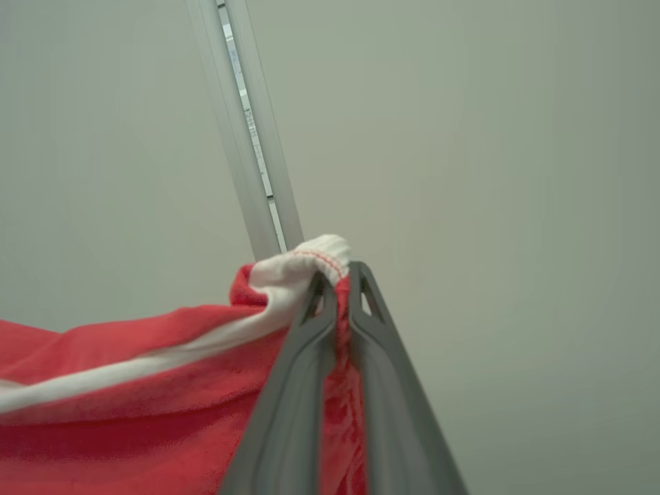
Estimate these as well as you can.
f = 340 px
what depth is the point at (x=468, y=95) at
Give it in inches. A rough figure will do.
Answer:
16 inches
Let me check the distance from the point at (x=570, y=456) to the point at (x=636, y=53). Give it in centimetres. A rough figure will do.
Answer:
53 centimetres
